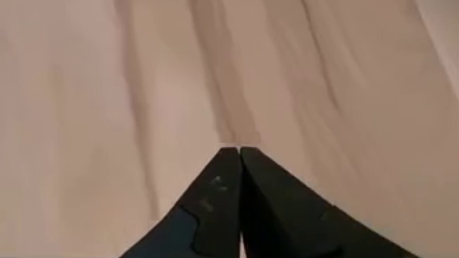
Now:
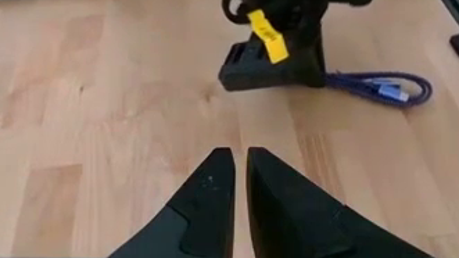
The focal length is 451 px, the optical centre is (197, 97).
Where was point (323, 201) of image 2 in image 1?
on the gripper
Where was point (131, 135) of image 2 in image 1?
out of view
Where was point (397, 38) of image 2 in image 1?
out of view
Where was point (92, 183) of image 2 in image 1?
out of view
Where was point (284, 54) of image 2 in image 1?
out of view
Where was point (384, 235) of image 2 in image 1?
on the gripper
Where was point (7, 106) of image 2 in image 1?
out of view
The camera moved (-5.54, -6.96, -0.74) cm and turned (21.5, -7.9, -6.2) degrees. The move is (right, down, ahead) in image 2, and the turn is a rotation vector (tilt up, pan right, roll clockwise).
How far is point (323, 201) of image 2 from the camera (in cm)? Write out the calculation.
Same point in image 1: it moves with the camera, so can't triangulate
Depth by eye ≈ 7.6 cm
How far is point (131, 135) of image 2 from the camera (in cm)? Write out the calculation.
Same point in image 1: out of view, so can't triangulate
Depth by eye ≈ 40.8 cm
